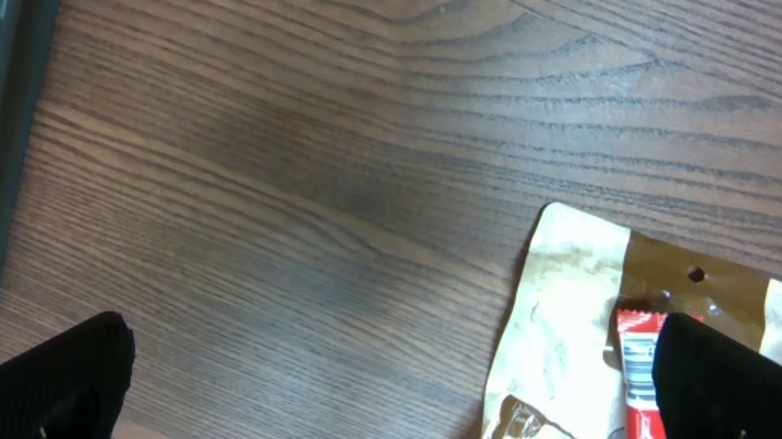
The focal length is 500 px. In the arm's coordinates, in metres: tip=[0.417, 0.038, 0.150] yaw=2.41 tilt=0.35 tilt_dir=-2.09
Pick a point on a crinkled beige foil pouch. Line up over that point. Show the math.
Crinkled beige foil pouch: at (599, 266)
Going straight down, the gripper lands at: (410, 199)
Gap right in the picture ≈ 0.095 m
Gap up in the picture ≈ -0.033 m
Picture right, in the arm's axes = (cos(yaw), sin(yaw)) = (cos(2.41), sin(2.41)) = (-0.744, 0.668)
Picture up, in the arm's axes = (-sin(yaw), cos(yaw)) = (-0.668, -0.744)
Move = gap right × picture right + gap up × picture up = 0.095 × (-0.744, 0.668) + (-0.033) × (-0.668, -0.744) = (-0.049, 0.088) m
Target = tip + move = (0.417, 0.038) + (-0.049, 0.088) = (0.368, 0.126) m
Length of the move = √((-0.049)² + 0.088²) = 0.101 m
Lined up before moving (within 0.02 m)? 0.101 ≥ 0.02, so no
